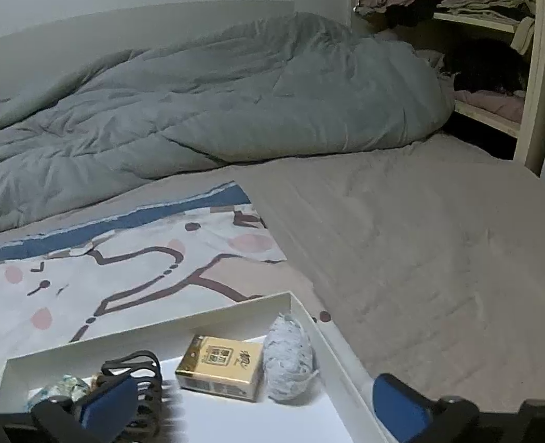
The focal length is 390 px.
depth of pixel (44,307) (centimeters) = 45
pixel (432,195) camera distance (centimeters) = 72
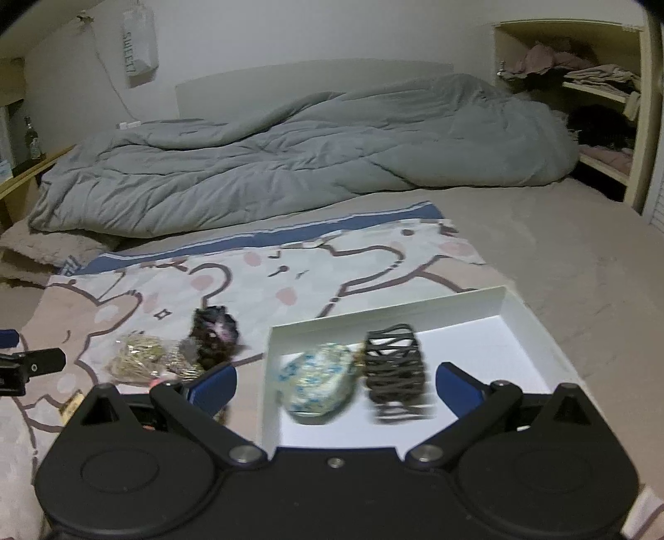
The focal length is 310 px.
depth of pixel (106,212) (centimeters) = 62
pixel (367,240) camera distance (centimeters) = 57
